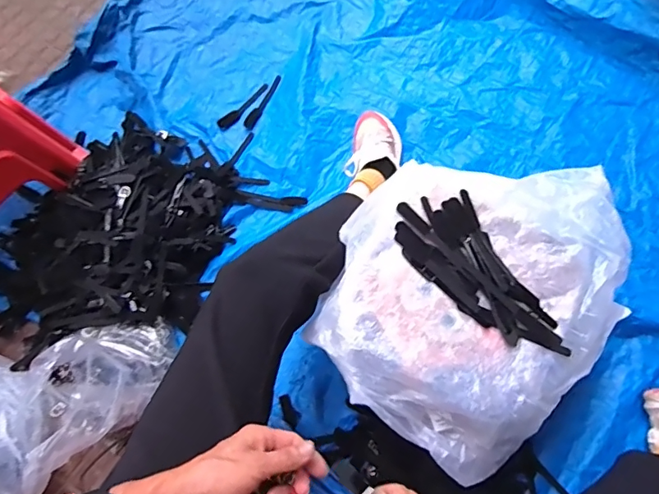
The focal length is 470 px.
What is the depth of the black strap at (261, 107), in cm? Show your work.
Opposite edges: (279, 75), (246, 129)
Actual span ≈ 13.2 cm
Span in pixels = sqrt((279 - 246)^2 + (129 - 75)^2) = 63 px
Distance from the camera = focal length * actual span / span in pixels = 470 * 13.2 / 63 = 98.5 cm
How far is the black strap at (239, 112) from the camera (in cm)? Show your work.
Opposite edges: (218, 127), (267, 88)
Actual span ≈ 13.2 cm
Span in pixels = sqrt((267 - 218)^2 + (127 - 88)^2) = 63 px
Distance from the camera = focal length * actual span / span in pixels = 470 * 13.2 / 63 = 98.5 cm
